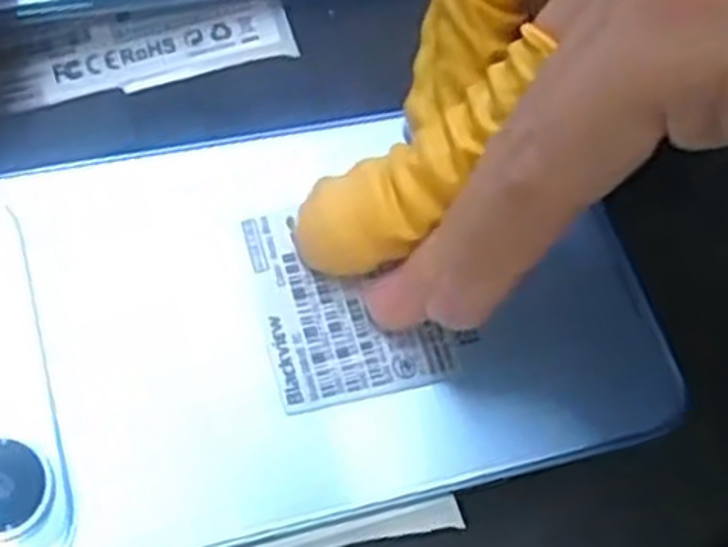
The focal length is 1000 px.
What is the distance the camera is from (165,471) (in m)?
0.173

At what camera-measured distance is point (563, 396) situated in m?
0.194

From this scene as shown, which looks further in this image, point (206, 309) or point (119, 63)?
point (119, 63)

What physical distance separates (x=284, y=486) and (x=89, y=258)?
0.055 m

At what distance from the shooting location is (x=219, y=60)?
0.744 ft

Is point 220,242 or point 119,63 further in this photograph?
point 119,63

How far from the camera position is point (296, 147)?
0.661 ft

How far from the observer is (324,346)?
0.186m

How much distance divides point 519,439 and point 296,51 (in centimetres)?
10.0

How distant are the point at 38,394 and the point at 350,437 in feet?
0.182

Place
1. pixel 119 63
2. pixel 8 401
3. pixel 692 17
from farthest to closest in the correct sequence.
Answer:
pixel 119 63
pixel 8 401
pixel 692 17

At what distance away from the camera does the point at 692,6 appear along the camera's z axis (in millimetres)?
123

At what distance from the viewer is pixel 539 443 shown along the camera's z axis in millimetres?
190

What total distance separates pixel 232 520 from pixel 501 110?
0.082m

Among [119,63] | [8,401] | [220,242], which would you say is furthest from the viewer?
[119,63]

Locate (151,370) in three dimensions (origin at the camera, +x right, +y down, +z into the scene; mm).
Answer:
(-39, 17, 179)

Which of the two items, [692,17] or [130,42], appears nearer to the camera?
[692,17]

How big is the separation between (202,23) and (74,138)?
42 millimetres

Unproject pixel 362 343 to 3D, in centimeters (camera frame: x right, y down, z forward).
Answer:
(-0.1, 1.3, 18.8)

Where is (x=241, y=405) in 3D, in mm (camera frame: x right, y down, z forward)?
(-22, 23, 180)

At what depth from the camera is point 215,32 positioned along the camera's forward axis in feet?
0.747

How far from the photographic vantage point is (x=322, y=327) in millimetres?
187

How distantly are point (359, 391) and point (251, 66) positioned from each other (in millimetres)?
84
